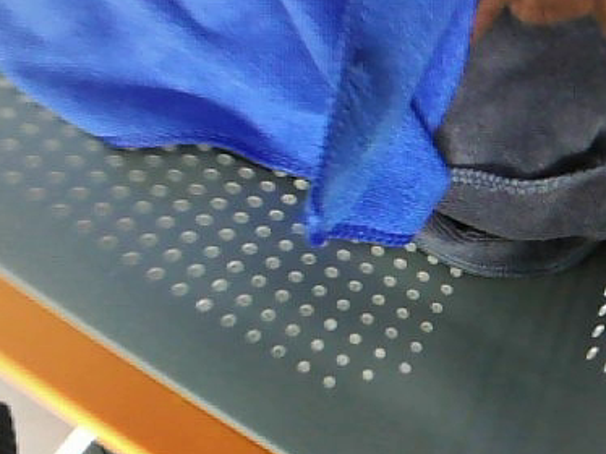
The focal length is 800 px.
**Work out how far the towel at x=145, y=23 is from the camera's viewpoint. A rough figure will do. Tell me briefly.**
About 11 inches.

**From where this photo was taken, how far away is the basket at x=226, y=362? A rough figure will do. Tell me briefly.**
I'd say 11 inches.

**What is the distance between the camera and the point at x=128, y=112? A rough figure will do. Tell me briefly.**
The camera is 12 inches from the point at x=128, y=112.

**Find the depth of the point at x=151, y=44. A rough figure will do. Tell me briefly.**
It's 12 inches away.

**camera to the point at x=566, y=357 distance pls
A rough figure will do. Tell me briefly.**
That's 11 inches.

